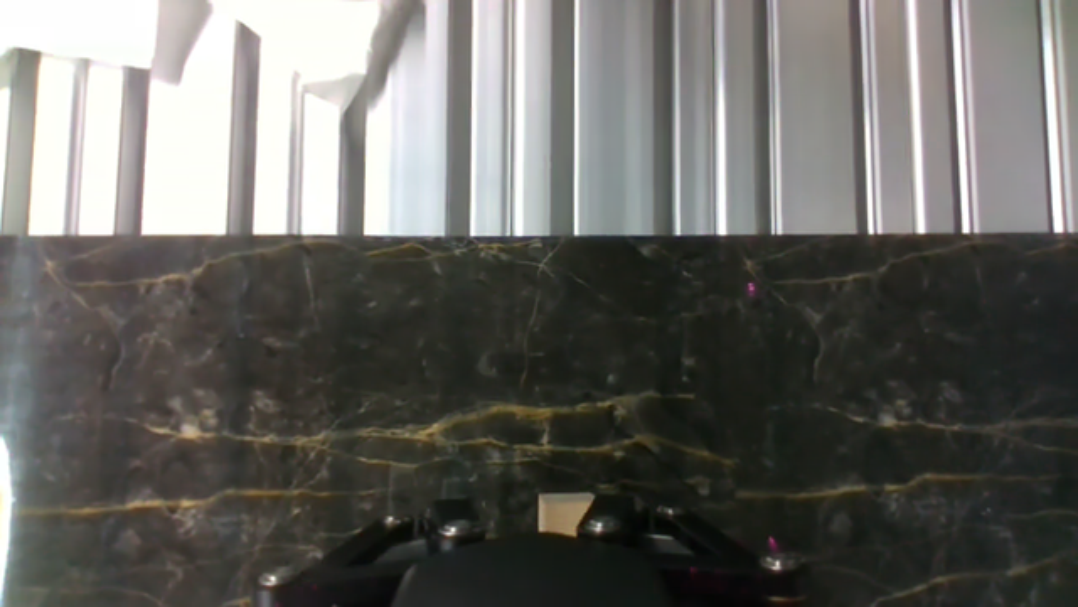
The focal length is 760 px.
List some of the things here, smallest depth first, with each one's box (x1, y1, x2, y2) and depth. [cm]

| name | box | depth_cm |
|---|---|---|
| white vertical blind | [79, 66, 123, 236] | 28.0 |
| white vertical blind | [29, 57, 74, 236] | 28.0 |
| white vertical blind | [143, 15, 234, 234] | 28.2 |
| white vertical blind | [364, 101, 394, 236] | 28.6 |
| white vertical blind | [302, 94, 340, 234] | 28.6 |
| white vertical blind | [254, 40, 293, 234] | 28.6 |
| white vertical blind | [574, 0, 672, 234] | 29.3 |
| white vertical blind | [470, 0, 512, 236] | 29.3 |
| white vertical blind | [674, 0, 719, 234] | 29.4 |
| white vertical blind | [509, 0, 576, 236] | 29.4 |
| white vertical blind | [714, 0, 770, 234] | 29.8 |
| white vertical blind | [861, 0, 916, 233] | 29.9 |
| white vertical blind | [768, 0, 864, 234] | 30.0 |
| white vertical blind | [905, 0, 958, 233] | 30.1 |
| white vertical blind | [953, 0, 1051, 233] | 30.5 |

